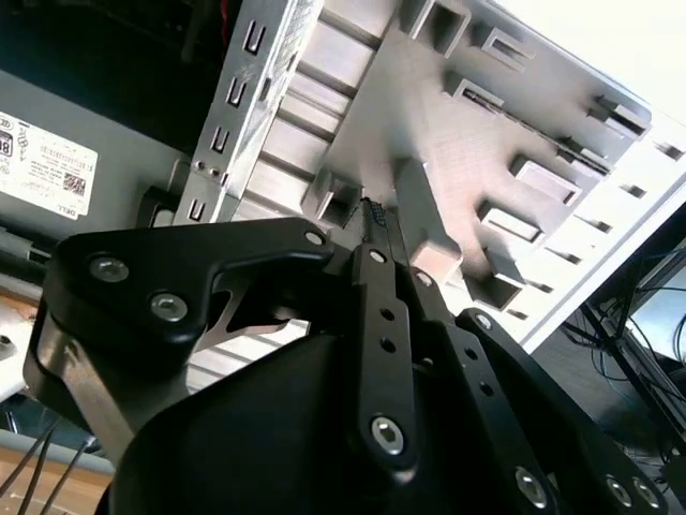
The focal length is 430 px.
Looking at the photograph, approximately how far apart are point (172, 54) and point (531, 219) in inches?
12.66

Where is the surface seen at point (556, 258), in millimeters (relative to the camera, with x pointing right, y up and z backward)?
(208, -4, -408)

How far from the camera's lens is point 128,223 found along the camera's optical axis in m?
0.218

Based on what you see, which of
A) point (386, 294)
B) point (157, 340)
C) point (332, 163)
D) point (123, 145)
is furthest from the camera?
point (332, 163)

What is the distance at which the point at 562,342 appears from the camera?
5.003 feet

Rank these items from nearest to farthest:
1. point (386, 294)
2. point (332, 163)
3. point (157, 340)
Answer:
point (157, 340)
point (386, 294)
point (332, 163)

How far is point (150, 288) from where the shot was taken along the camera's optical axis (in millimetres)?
78

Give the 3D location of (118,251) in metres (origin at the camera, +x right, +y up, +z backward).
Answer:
(-0.044, 0.000, -0.082)

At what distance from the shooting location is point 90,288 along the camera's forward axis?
7.2 centimetres

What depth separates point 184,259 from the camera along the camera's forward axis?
0.089 m

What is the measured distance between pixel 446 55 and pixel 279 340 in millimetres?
330

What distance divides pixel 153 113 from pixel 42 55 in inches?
2.41

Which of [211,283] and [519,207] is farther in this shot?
[519,207]

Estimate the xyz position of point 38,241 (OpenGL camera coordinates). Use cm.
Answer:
(-15.9, 0.6, -22.0)

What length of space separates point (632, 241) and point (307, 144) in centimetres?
31.7

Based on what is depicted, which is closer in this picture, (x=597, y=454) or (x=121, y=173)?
(x=597, y=454)

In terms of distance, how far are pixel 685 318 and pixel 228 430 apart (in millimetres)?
1700

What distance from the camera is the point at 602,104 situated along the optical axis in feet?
1.041

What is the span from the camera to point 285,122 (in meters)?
0.345

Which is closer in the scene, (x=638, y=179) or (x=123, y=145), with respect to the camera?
(x=123, y=145)

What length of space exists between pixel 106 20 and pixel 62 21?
0.138 feet

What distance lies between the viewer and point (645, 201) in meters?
0.374

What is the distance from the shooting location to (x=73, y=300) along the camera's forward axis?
72 millimetres
